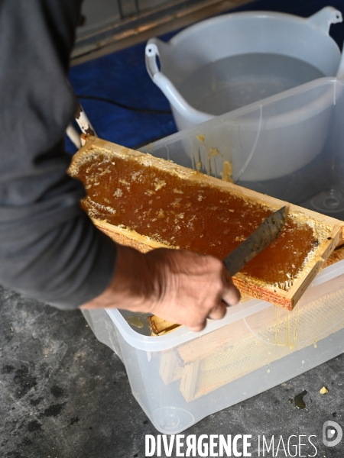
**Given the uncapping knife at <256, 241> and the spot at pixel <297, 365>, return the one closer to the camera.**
the uncapping knife at <256, 241>

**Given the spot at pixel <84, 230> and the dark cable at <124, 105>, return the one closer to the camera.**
the spot at pixel <84, 230>

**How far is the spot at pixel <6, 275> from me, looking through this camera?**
78.0 cm

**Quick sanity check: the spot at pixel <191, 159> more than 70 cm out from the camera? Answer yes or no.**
yes

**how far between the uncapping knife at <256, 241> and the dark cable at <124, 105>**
82.5 cm

